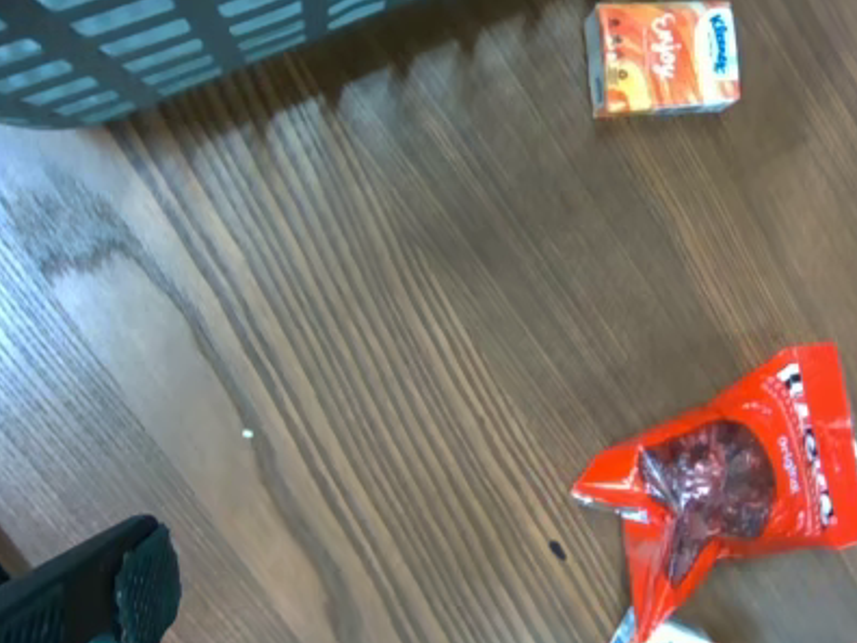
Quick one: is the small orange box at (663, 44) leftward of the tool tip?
nope

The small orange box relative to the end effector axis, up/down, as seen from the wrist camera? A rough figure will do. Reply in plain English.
0.04 m up.

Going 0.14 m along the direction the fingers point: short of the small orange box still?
yep

